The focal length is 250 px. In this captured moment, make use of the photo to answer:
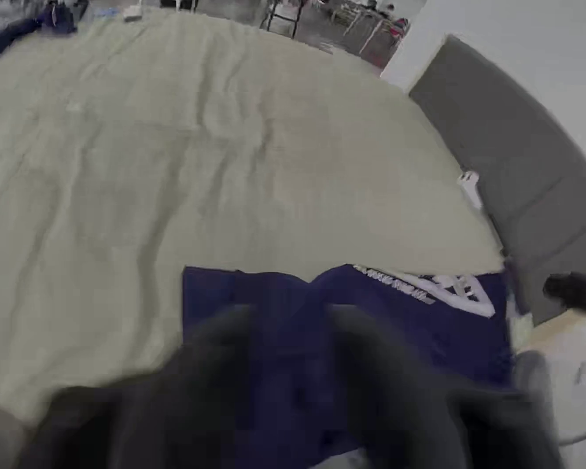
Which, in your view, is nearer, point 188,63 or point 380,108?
point 188,63

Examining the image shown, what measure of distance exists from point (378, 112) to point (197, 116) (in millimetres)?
532

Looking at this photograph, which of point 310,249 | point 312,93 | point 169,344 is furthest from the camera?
point 312,93

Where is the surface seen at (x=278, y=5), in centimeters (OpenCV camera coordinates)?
(-15.8, -256.3, 202.2)

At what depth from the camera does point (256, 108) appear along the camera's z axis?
418 mm

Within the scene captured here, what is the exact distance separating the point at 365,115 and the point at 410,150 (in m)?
0.155

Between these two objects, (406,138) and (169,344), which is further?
(406,138)

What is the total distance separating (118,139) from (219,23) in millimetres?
727

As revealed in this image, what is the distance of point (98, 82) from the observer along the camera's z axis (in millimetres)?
302

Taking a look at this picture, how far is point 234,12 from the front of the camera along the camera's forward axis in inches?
99.21

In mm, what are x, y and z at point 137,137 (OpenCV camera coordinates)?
(-217, -129, 285)

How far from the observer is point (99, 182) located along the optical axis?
0.234 m

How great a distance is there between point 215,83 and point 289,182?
27.3 cm

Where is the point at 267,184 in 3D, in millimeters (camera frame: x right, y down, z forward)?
(-35, -68, 335)

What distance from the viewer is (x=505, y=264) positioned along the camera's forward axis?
1.723 feet

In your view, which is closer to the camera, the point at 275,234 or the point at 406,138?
the point at 275,234

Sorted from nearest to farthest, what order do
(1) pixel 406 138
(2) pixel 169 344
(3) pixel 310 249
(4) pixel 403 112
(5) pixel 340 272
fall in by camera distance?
(2) pixel 169 344, (5) pixel 340 272, (3) pixel 310 249, (1) pixel 406 138, (4) pixel 403 112

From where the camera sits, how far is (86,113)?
0.868 ft

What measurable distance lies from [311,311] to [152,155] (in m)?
0.271

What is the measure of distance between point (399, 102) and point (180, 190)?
87.1 centimetres

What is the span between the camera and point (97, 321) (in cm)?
17.4

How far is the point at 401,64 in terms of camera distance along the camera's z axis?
3.818 ft

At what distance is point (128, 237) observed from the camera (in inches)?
8.85
